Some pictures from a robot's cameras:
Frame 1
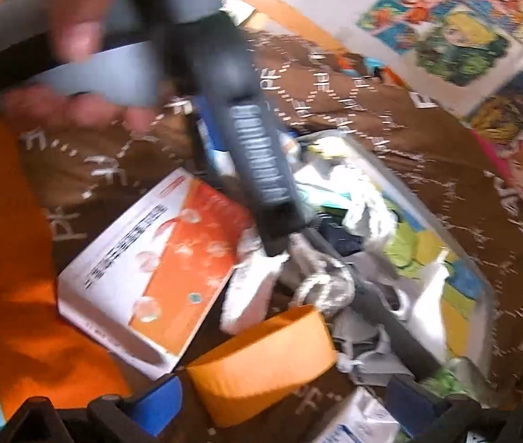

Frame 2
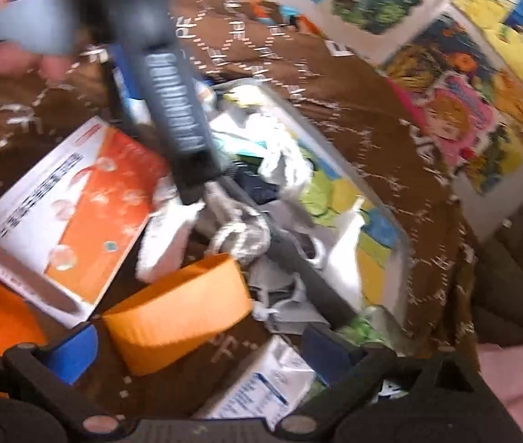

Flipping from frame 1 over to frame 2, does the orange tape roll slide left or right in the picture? left
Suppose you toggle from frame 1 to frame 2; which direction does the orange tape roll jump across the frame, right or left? left
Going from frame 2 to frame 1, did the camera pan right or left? left
